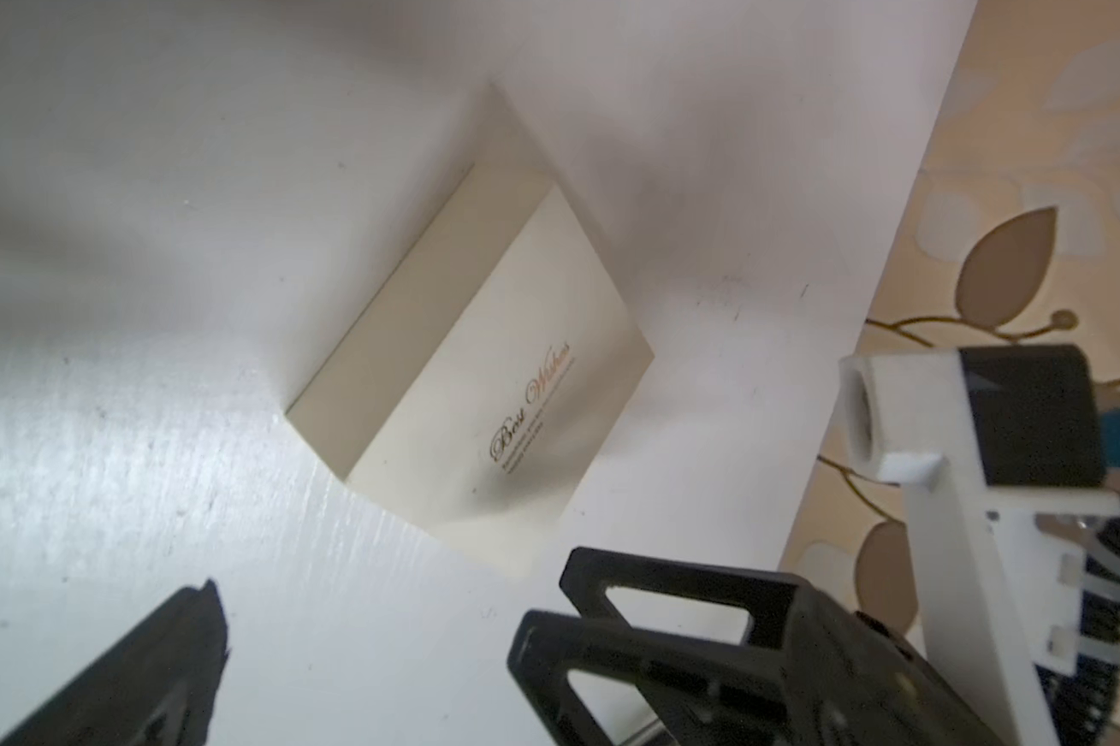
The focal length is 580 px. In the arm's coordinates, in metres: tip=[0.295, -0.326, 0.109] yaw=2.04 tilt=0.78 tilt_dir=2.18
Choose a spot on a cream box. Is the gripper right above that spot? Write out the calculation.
Cream box: pixel (462, 405)
Spot straight below the gripper: (267, 401)
Gap right in the image ≈ 0.043 m
Gap up in the image ≈ -0.007 m
Image right, in the arm's axes = (cos(yaw), sin(yaw)) = (cos(2.04), sin(2.04)) = (-0.452, 0.892)
Image up, in the arm's axes = (-sin(yaw), cos(yaw)) = (-0.892, -0.452)
Move = gap right × image right + gap up × image up = 0.043 × (-0.452, 0.892) + (-0.007) × (-0.892, -0.452) = (-0.013, 0.042) m
Target = tip + move = (0.295, -0.326) + (-0.013, 0.042) = (0.282, -0.284) m
Length of the move = √((-0.013)² + 0.042²) = 0.044 m
Lined up (within 0.02 m)? 0.044 ≥ 0.02, so no
